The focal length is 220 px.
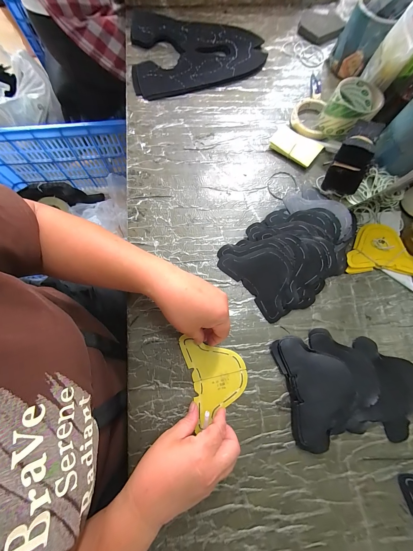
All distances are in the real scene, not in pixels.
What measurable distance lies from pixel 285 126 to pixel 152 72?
31.0 centimetres

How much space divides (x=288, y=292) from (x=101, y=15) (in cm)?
82.9

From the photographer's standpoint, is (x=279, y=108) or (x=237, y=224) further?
(x=279, y=108)

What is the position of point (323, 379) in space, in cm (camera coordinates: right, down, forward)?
(17.1, 15.2, 31.7)

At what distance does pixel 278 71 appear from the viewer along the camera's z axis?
506 mm

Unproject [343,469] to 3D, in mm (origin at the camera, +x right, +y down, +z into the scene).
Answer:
(189, 269, 301)

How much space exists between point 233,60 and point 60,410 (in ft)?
2.298

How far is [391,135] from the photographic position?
1.294 ft

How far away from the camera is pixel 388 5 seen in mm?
442

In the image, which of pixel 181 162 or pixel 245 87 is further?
pixel 245 87

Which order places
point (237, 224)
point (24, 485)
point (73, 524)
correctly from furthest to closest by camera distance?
point (237, 224)
point (73, 524)
point (24, 485)

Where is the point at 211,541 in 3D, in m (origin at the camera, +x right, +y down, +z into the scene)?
(0.006, 0.333, 0.272)

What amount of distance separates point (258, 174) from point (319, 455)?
0.469 meters

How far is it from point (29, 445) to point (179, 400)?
178 mm

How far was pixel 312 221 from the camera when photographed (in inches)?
13.99

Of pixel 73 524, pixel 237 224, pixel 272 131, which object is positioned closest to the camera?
pixel 73 524

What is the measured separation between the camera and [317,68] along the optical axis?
1.666ft

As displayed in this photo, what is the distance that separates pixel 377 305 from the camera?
36.6 cm

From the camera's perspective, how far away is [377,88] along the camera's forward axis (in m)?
0.387

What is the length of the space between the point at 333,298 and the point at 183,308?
0.267 meters

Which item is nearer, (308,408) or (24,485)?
(24,485)

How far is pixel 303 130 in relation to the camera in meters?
0.442

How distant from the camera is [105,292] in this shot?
15.52 inches
